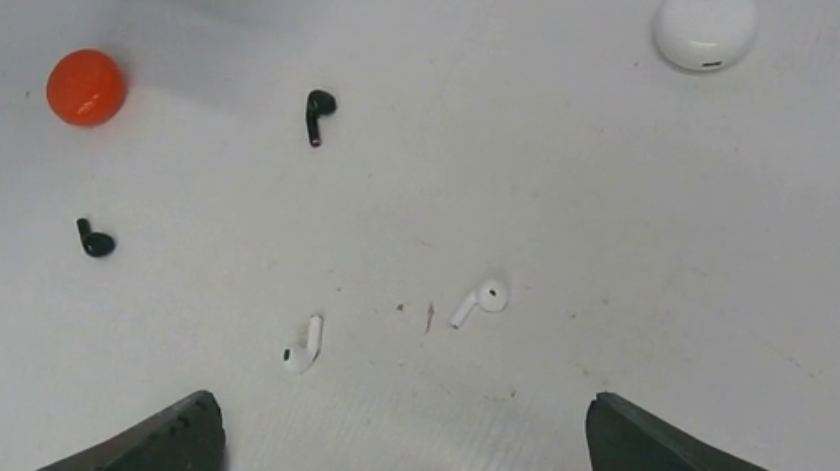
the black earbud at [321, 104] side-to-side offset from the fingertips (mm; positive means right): -51
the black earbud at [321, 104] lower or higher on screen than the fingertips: higher
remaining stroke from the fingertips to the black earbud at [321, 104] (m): 0.25
